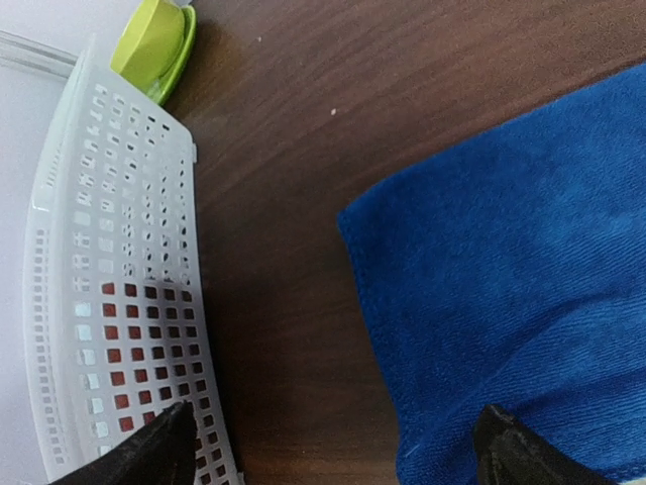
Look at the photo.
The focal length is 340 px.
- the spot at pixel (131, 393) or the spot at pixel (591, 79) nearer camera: the spot at pixel (591, 79)
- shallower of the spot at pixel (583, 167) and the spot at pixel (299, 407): the spot at pixel (583, 167)
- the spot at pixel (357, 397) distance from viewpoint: 0.144 m
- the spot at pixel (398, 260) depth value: 0.137 m
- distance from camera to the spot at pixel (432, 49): 0.137 m
